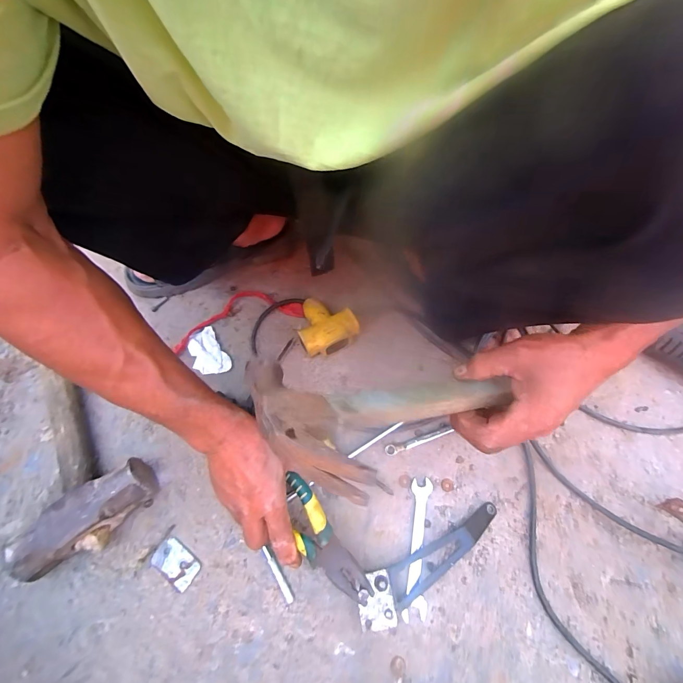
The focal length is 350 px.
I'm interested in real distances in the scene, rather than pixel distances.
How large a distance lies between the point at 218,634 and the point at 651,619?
460 mm

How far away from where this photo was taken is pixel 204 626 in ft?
1.21

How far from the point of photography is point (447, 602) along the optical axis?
0.38 m

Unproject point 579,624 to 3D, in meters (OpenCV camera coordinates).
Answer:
(0.251, 0.299, 0.366)

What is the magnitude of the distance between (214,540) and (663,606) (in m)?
0.50

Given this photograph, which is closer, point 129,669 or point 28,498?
point 129,669

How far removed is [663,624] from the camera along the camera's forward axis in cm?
36.5

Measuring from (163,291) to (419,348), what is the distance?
41.5cm

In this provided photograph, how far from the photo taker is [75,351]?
265 millimetres

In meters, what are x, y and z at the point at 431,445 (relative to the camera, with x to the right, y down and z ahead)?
(0.118, 0.137, 0.456)

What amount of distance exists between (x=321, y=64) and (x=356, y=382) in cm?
36.7

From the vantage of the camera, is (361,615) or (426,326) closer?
(361,615)

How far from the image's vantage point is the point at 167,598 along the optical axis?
0.38 meters

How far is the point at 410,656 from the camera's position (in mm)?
357

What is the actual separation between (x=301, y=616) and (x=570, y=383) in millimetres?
359

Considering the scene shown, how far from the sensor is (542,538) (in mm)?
405

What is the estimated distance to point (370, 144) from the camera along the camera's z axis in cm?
22.6

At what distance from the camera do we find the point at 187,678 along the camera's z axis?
1.154 ft

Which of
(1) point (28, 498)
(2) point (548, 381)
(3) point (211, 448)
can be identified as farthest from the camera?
(1) point (28, 498)

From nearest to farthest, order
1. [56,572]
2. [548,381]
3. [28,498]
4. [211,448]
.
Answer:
1. [548,381]
2. [211,448]
3. [56,572]
4. [28,498]

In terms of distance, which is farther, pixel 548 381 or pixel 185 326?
pixel 185 326

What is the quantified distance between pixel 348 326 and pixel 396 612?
33.5 cm

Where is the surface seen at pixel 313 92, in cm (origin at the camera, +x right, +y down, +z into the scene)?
(-1.7, -15.0, 20.8)
